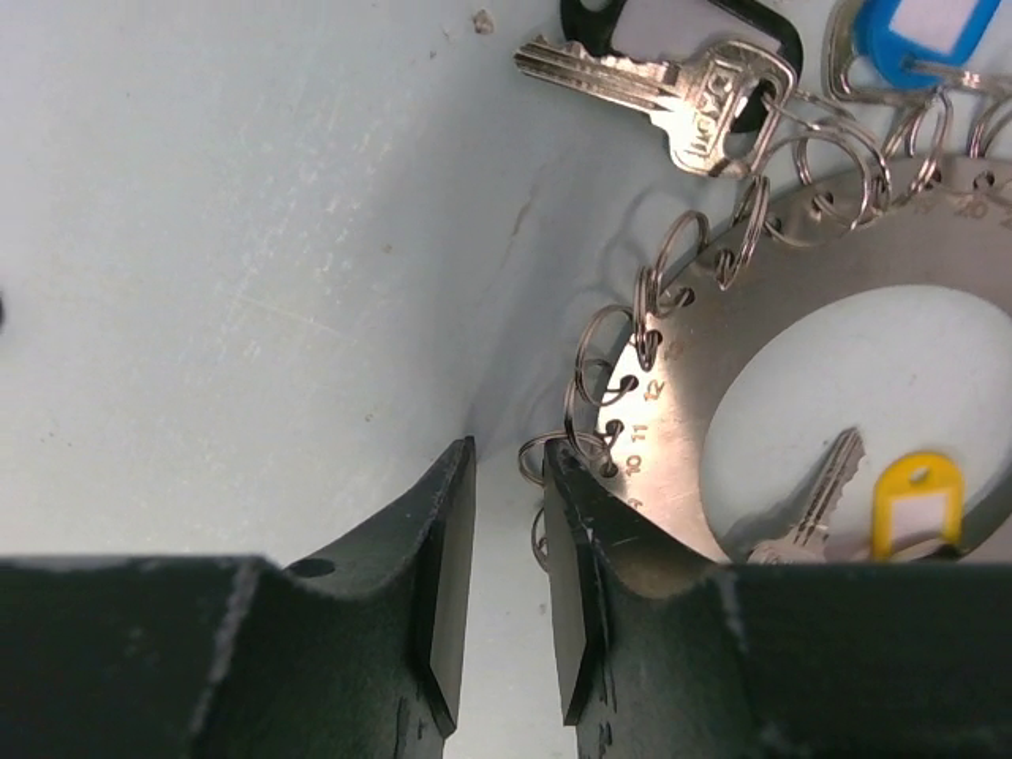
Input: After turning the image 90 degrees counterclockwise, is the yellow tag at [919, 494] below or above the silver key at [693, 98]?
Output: above
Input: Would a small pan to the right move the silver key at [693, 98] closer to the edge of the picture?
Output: no
